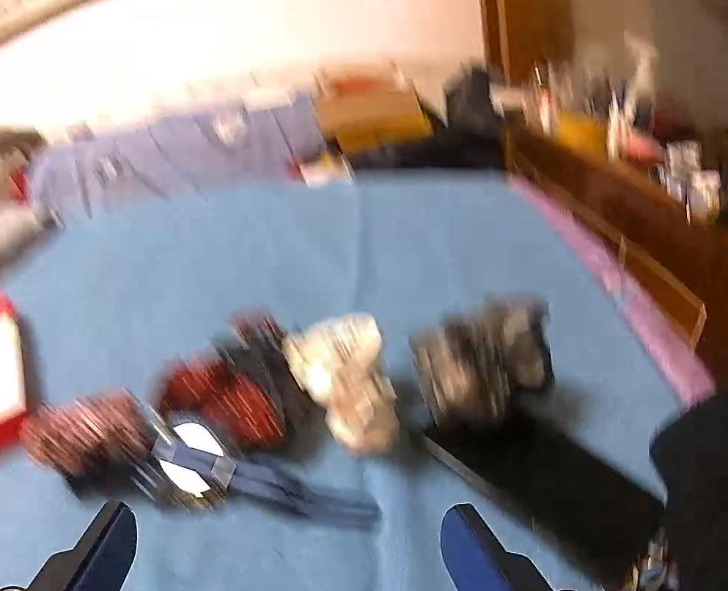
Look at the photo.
Which would the camera see as farther away: the spot at (86, 312) or the spot at (262, 188)? The spot at (262, 188)
The spot at (585, 318) and the spot at (618, 540): which one is nearer to the camera? The spot at (618, 540)
quick q: the spot at (547, 380) under 5 inches from the cam? Yes or no? No
The spot at (574, 265) and the spot at (86, 312): distance? Approx. 22.3 inches
